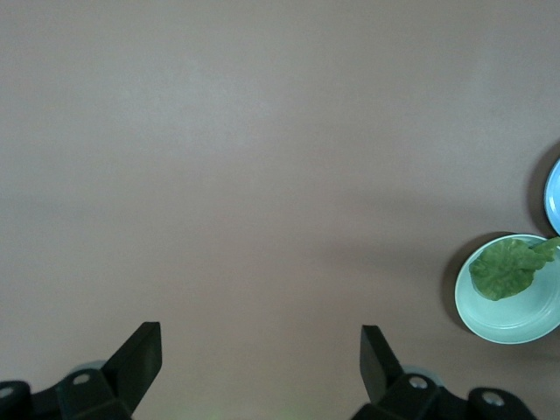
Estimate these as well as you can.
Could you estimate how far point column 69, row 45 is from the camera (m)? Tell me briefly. That's 0.564 meters.
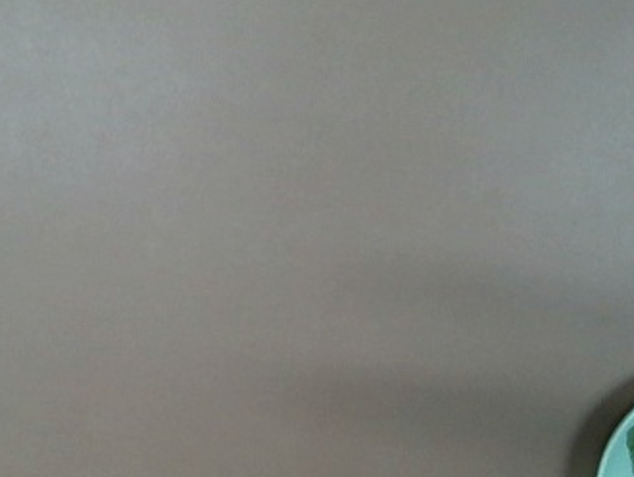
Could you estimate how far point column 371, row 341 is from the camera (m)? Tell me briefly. That's 0.600 meters.
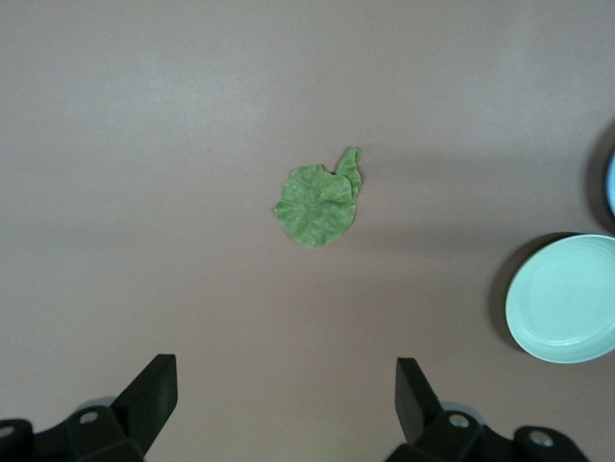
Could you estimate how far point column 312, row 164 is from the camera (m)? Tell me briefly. That's 0.508 meters.
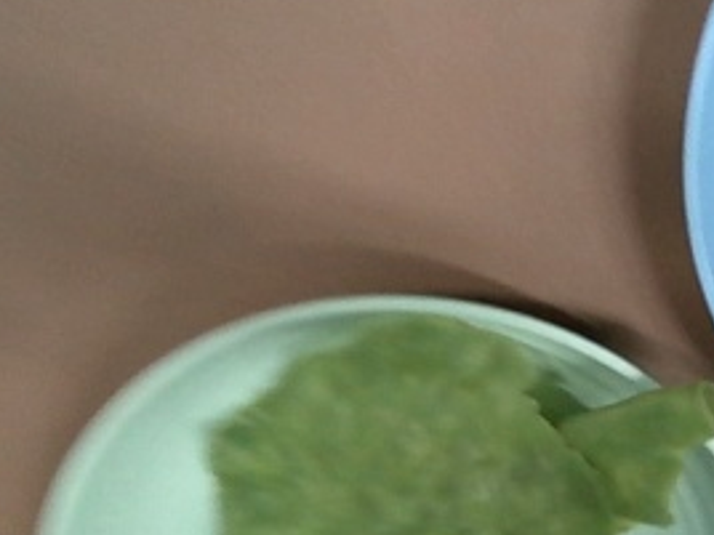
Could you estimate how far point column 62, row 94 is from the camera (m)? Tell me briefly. That's 0.255 meters.
